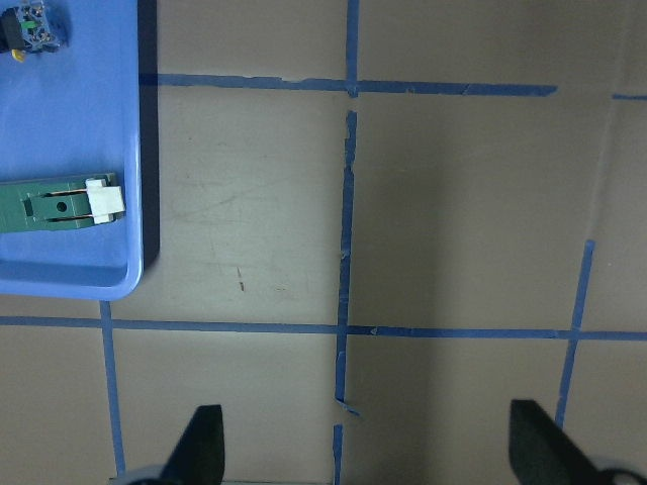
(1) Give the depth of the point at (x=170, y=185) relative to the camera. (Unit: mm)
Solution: 443 millimeters.
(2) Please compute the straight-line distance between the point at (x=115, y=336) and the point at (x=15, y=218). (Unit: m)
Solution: 0.148 meters.
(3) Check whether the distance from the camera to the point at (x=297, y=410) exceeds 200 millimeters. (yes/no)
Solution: Yes.
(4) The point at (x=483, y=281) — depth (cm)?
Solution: 46.9 centimeters.
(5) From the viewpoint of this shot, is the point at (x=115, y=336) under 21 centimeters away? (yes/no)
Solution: No.
